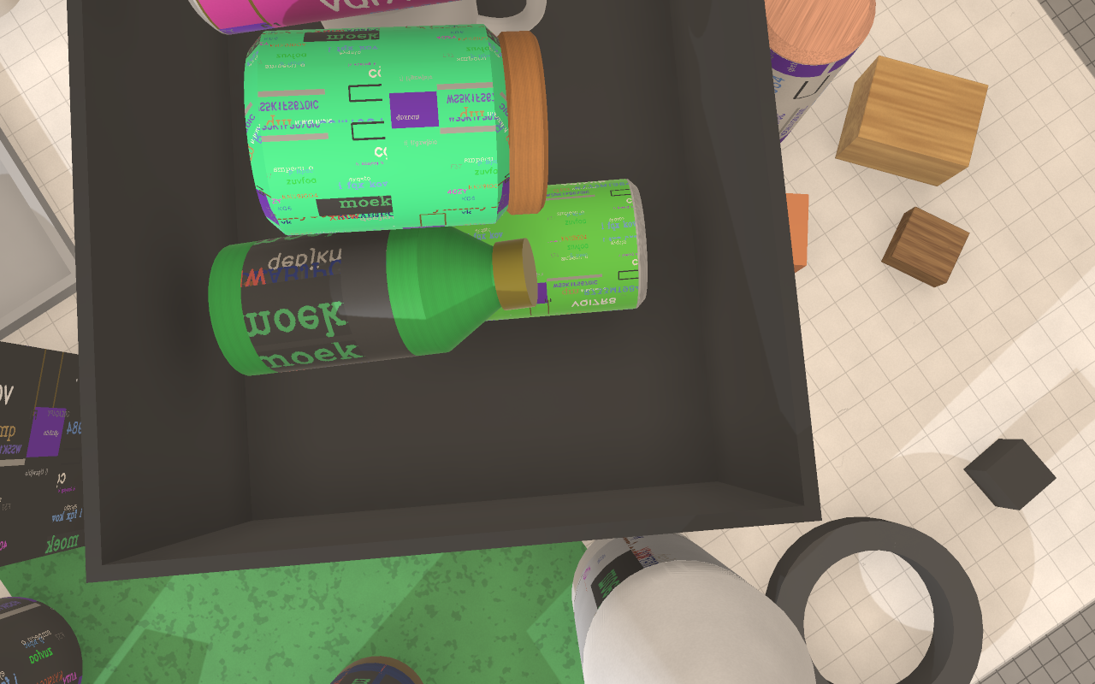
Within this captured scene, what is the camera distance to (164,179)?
0.41m

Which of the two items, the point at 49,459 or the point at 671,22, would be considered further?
the point at 671,22

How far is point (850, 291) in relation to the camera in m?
0.51

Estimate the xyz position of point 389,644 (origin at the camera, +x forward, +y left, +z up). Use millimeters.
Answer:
(488, 83, -160)

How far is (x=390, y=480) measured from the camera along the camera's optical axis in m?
0.49

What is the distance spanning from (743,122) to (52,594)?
42.4 centimetres

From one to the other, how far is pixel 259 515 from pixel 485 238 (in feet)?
0.64

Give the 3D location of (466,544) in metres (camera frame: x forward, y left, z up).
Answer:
(0.326, 0.029, -0.071)

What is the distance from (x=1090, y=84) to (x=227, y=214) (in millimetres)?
483

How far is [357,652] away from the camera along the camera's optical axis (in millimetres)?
488

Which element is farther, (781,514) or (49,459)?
(49,459)

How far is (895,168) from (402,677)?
374 mm

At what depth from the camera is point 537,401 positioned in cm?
49.8

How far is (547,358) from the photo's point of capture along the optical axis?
1.640 ft

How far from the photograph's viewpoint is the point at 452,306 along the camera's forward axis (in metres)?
0.39

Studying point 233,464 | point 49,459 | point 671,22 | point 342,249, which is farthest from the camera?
point 671,22

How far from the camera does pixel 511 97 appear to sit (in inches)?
13.48
